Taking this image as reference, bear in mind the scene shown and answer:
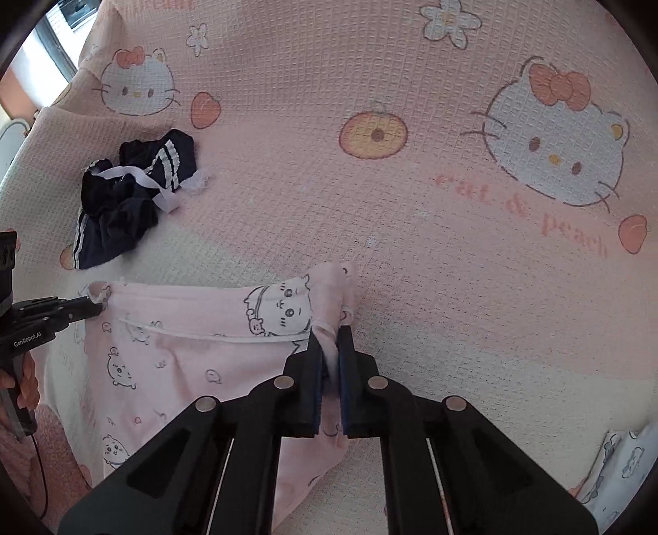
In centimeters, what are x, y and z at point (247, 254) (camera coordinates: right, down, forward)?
(-6.3, -1.7, 19.5)

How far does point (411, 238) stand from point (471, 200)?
66mm

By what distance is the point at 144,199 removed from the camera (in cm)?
21.9

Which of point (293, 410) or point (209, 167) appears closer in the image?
point (293, 410)

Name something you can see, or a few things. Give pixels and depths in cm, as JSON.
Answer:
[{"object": "pink garment", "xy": [185, 358], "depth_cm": 14.9}, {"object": "navy garment", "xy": [128, 198], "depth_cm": 22.1}]

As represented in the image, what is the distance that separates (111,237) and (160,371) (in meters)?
0.19

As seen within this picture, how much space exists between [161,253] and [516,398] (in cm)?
32.9

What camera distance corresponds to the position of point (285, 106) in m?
0.23

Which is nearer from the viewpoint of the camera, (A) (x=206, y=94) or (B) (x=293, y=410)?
(B) (x=293, y=410)

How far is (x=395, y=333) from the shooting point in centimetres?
15.1

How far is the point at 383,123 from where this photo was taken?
20.3 cm

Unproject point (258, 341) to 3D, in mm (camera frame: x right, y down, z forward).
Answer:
(-38, 36, 132)

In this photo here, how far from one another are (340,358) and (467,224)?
0.14 m

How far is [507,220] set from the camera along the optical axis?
16.2cm

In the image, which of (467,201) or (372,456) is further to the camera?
(467,201)

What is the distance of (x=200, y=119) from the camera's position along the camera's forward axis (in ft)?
0.93

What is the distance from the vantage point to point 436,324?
14.8 centimetres

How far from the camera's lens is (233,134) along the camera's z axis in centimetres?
26.2
